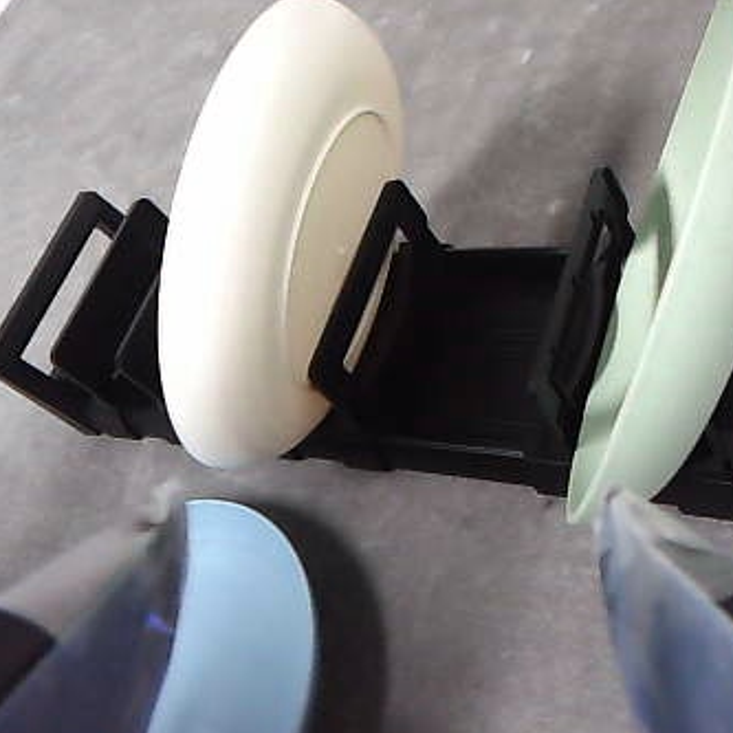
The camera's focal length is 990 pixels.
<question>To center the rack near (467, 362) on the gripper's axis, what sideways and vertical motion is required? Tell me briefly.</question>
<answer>Move 1.3 inches right and 4.4 inches down.</answer>
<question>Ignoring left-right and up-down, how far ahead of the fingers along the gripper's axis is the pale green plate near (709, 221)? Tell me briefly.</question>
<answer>Around 4.5 inches forward.</answer>
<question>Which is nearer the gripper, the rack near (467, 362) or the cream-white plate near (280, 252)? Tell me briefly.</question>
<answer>Looks like the cream-white plate.</answer>
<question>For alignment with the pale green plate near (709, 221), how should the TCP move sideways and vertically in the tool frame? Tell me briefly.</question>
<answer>The offset is 3.0 inches right and 0.4 inches up.</answer>
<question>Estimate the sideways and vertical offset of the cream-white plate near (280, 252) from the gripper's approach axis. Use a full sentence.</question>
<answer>It's 1.6 inches left and 1.2 inches down in the gripper's frame.</answer>
